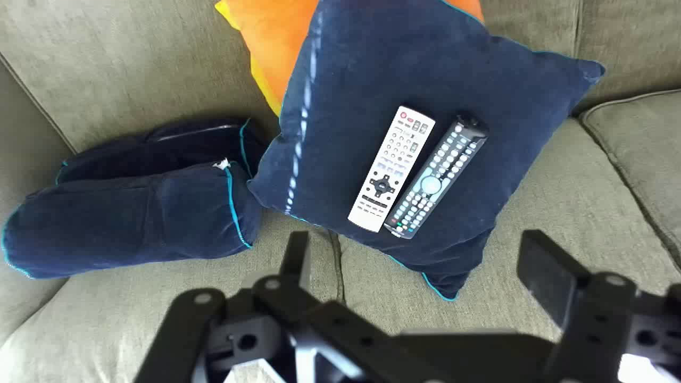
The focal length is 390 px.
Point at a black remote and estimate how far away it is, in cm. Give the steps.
Location: (438, 175)
Edges: (392, 234), (476, 122)
Span in the image = sqrt((476 - 392)^2 + (234 - 122)^2) = 140 px
True span: about 19.9 cm
Distance = focal length * true span / span in the image = 390 * 19.9 / 140 = 55.4 cm
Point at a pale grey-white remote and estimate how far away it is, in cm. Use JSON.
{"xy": [391, 167], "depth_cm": 54.3}
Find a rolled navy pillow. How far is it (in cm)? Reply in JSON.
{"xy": [117, 223], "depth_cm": 65.2}
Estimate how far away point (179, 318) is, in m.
0.100
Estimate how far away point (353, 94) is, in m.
0.523
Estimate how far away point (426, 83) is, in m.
0.508
